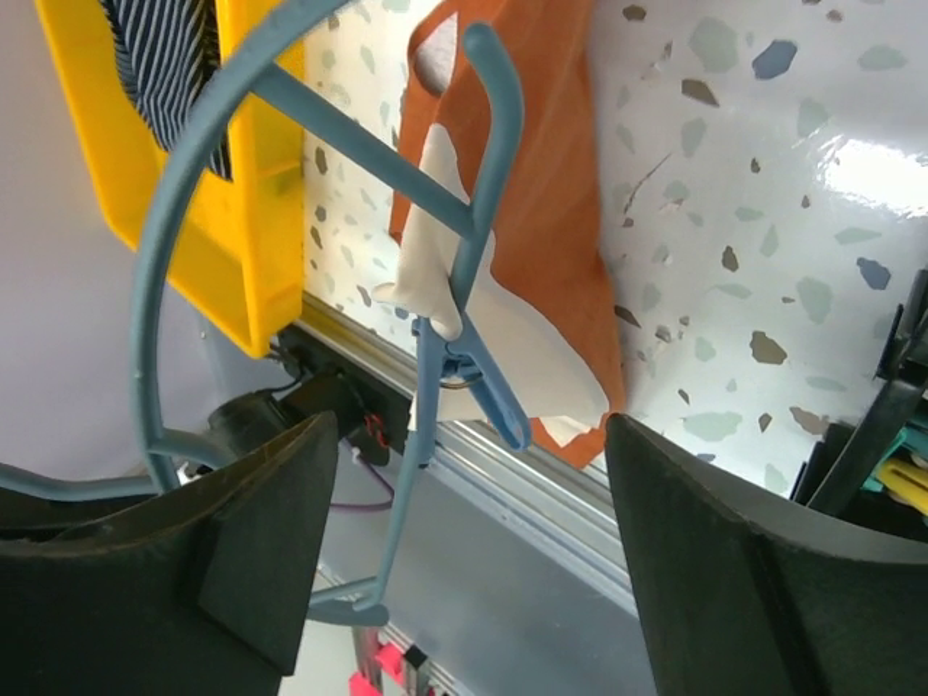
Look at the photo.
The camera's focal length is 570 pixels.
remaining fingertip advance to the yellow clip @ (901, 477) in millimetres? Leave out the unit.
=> 35
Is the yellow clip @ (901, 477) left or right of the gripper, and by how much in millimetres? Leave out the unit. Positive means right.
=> 187
